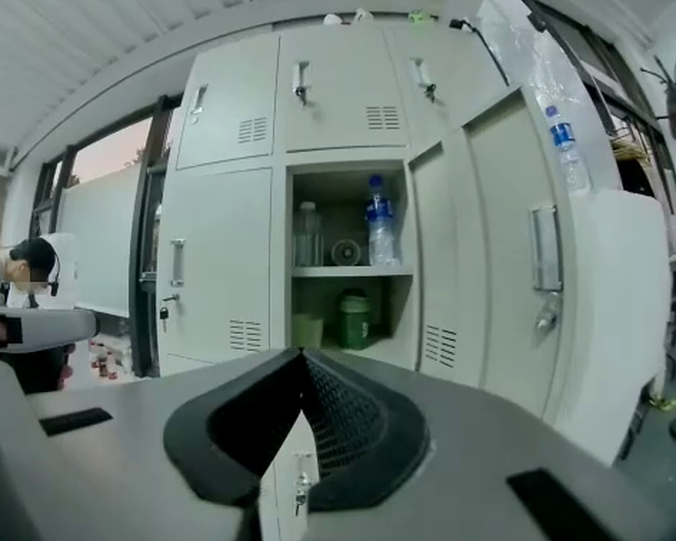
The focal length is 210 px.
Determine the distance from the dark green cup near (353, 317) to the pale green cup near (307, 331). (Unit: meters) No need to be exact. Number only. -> 0.13
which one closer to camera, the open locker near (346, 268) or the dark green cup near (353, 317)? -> open locker
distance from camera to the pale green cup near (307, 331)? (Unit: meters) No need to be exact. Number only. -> 0.47
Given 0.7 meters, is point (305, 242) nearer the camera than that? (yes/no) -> yes
